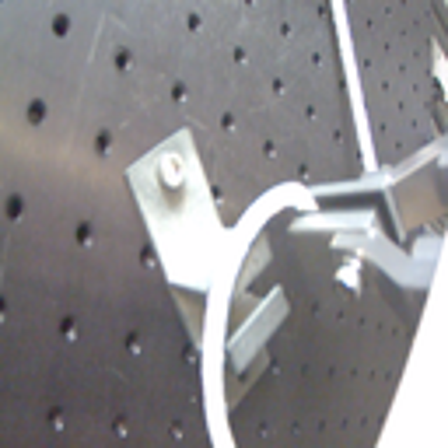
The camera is 11.9 cm above the tabletop.
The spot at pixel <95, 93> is 0.0 cm above the tabletop.
